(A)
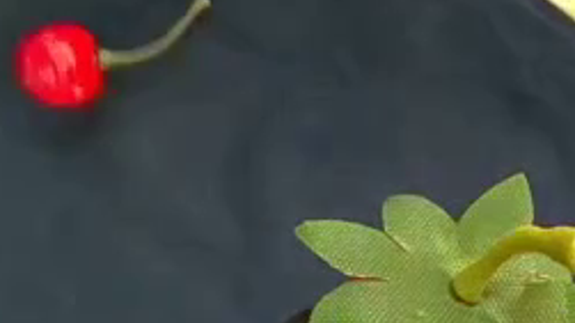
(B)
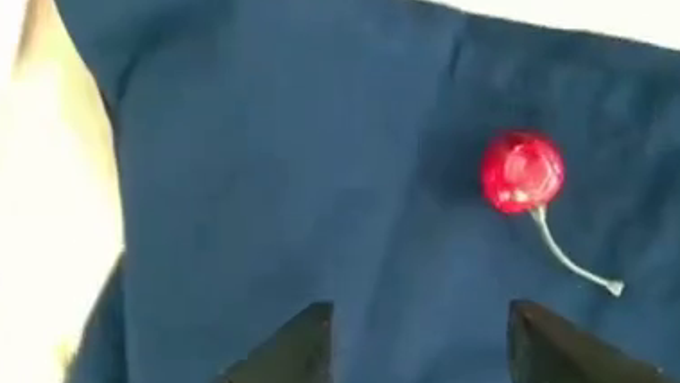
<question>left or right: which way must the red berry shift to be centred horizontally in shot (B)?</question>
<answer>left</answer>
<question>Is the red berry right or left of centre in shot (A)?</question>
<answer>left</answer>
